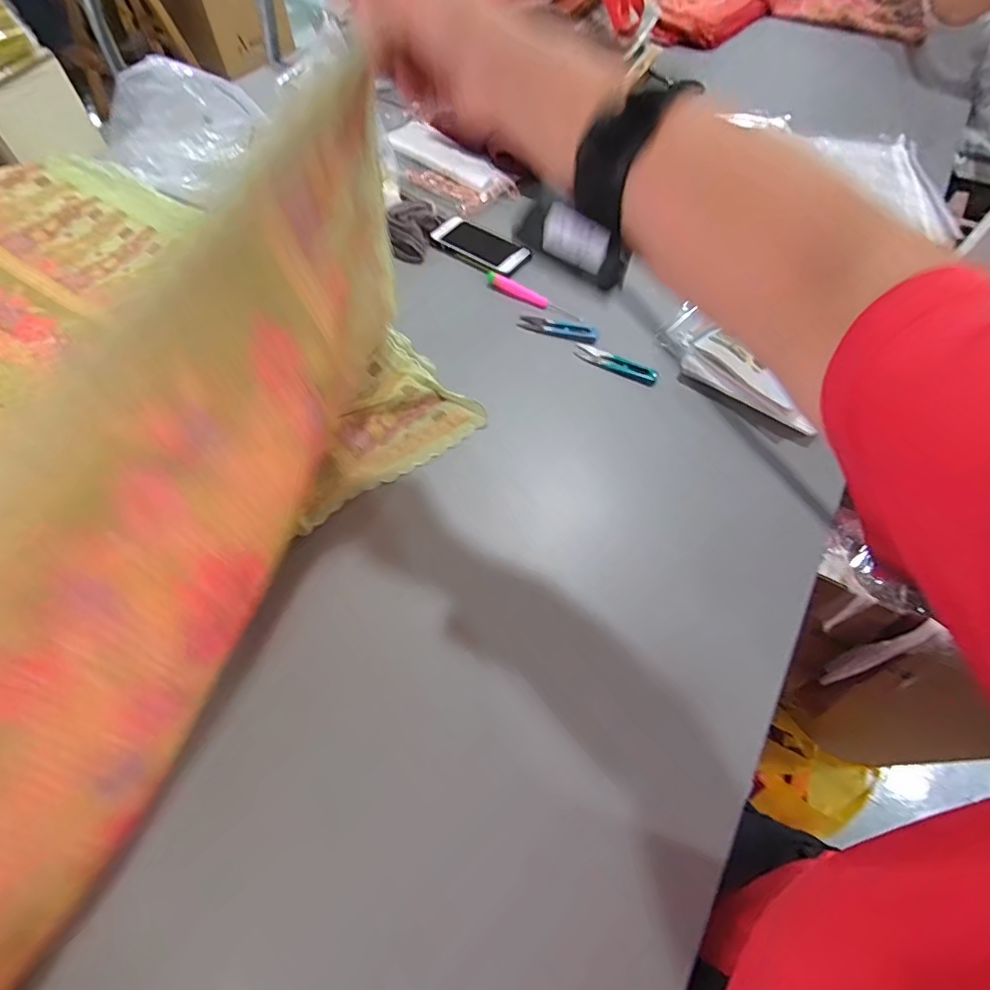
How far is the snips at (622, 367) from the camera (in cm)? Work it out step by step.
Edges: (575, 349), (657, 381)
Actual size ≈ 10.8 cm
Size in the image = √((657 − 575)² + (381 − 349)²) = 88 px
Focal length ≈ 510 px
Distance = focal length × actual size / size in the image = 510 × 10.8 / 88 = 62.6 cm
